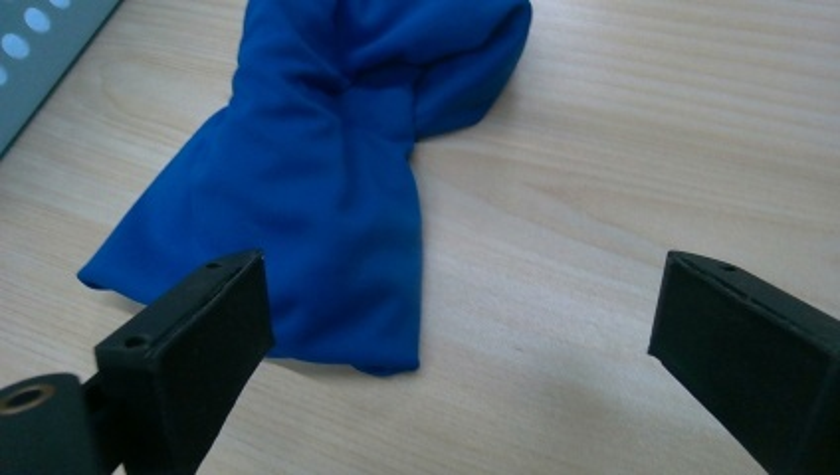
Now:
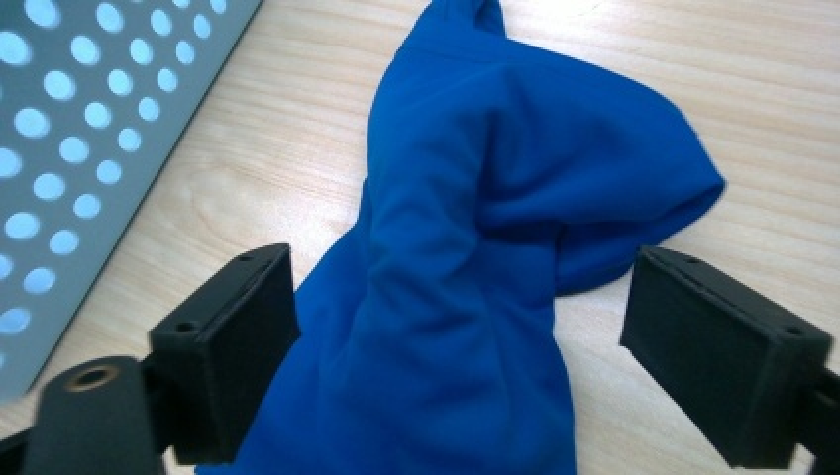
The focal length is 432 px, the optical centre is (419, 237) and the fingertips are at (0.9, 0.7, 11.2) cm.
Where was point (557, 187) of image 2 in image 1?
[401, 24]
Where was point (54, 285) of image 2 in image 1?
out of view
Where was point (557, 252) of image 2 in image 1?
[415, 94]
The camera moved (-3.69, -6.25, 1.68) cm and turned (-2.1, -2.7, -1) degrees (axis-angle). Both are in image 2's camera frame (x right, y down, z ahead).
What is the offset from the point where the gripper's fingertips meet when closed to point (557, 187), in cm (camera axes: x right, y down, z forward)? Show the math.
Match in image 1: (401, 24)
Lens distortion: small
Without the rotation = (401, 24) rotated by (2.1, 2.7, 1) degrees = (425, 4)
Disparity in y = 4 − 187 = -183 px
Pixels from centre = 4 − 237 = -233 px
Depth = (focal length × move down − pixels from centre × move ahead) / disparity = (432 × (-6.25) − (-233) × 1.68) / (-183) = (-2700 − (-391.44)) / (-183) = -2308.56 / (-183) = 12.6 cm
Right of the camera = (x − centre x) × depth / focal length = (557 − 419) × 12.6 / 432 = 4.0 cm
Down from the camera = (y − centre y) × depth / focal length = (187 − 237) × 12.6 / 432 = -1.5 cm
Offset = (right, down, depth) − fingertips = (4.0, -1.5, 12.6) − (0.9, 0.7, 11.2) = (3.1, -2.2, 1.4) cm
Between the fingers? no
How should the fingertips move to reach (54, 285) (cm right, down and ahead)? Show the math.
Match in image 1: out of view, so can't triangulate
Estimated depth ≈ 15.5 cm
Right of the camera = (x − centre x) × depth / focal length = (54 − 419) × 15.5 / 432 = -13.1 cm
Down from the camera = (y − centre y) × depth / focal length = (285 − 237) × 15.5 / 432 = 1.7 cm
Offset = (right, down, depth) − fingertips = (-13.1, 1.7, 15.5) − (0.9, 0.7, 11.2) = (-14.0, 1.0, 4.3) cm
Between the fingers? no
